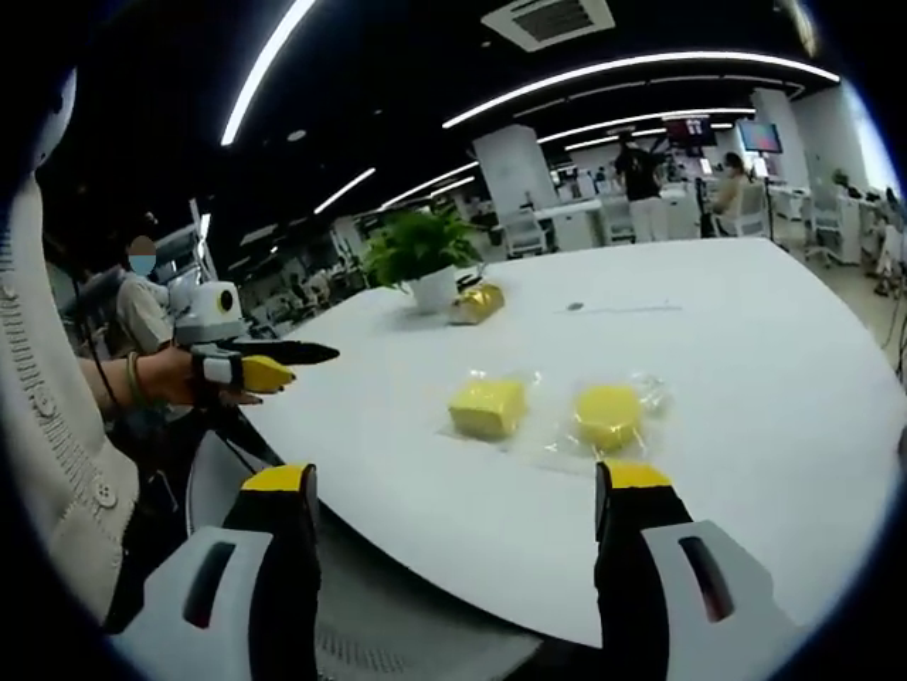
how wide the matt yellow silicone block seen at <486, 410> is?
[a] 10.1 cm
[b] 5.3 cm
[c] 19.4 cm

a

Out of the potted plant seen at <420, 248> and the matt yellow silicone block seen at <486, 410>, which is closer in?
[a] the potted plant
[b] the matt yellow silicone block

b

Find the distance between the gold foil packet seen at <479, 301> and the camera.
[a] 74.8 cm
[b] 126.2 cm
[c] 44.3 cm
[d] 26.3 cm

a

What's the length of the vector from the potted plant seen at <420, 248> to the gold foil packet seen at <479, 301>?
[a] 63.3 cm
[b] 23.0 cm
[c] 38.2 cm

b

